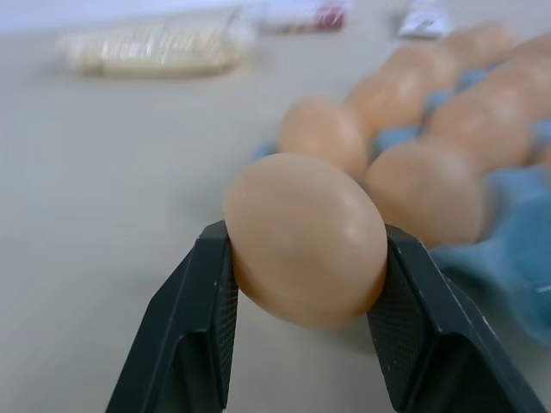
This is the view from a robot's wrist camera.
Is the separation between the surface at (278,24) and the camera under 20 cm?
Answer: no
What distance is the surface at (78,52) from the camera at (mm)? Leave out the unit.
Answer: 357
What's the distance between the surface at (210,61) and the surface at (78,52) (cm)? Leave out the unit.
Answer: 15.0
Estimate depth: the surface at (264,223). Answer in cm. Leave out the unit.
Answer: 7.6
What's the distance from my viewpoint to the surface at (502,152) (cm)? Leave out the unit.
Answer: 13.0
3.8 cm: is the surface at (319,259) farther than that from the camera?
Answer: yes
